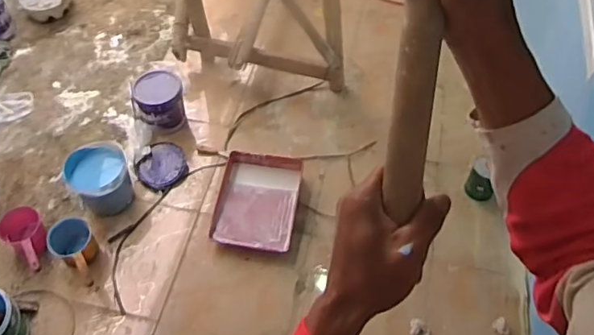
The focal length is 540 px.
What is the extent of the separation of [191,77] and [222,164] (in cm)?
56.2

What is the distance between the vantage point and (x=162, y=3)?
8.772 ft

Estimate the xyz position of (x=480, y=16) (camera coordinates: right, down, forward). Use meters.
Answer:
(0.124, -0.102, 0.369)

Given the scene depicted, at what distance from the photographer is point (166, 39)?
8.155 ft

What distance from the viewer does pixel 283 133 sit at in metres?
2.08

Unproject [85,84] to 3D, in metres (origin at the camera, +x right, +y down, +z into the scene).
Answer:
(-0.911, -0.359, 2.251)

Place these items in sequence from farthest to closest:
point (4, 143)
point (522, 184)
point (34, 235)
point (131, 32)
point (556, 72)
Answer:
point (131, 32)
point (4, 143)
point (556, 72)
point (34, 235)
point (522, 184)

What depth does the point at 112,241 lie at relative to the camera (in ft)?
5.88

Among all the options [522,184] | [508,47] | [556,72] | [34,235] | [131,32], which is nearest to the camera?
[508,47]

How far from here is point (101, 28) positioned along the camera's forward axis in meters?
2.40

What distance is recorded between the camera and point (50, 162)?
6.438 feet

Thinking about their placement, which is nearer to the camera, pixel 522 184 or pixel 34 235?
pixel 522 184

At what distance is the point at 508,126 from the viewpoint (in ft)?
1.36

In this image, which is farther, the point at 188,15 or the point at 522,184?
the point at 188,15

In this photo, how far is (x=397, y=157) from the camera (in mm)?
404

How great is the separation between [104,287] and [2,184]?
1.981 ft

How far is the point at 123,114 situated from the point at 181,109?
266 mm

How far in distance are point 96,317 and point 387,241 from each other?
149.6 cm

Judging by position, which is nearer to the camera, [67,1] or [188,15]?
[188,15]

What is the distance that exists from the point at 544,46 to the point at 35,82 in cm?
199.4

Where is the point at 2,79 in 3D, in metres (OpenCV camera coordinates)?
(-1.281, -0.382, 2.247)

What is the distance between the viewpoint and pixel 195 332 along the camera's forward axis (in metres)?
1.63

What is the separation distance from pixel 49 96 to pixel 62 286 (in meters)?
0.88
